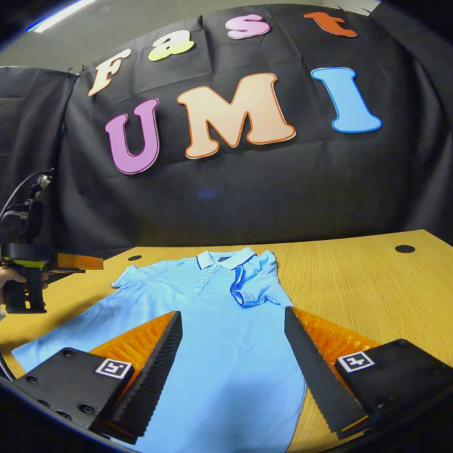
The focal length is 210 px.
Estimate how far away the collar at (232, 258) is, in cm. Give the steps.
Physical size ≈ 14.6 cm
Opposite edges: (197, 262), (251, 257)
Size in the image = sqrt((251 - 197)^2 + (262 - 257)^2) = 54 px
Distance = focal length * physical size / size in the image = 210 * 14.6 / 54 = 56.8 cm
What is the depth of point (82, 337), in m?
0.25
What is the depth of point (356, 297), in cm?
29.5
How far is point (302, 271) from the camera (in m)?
0.43
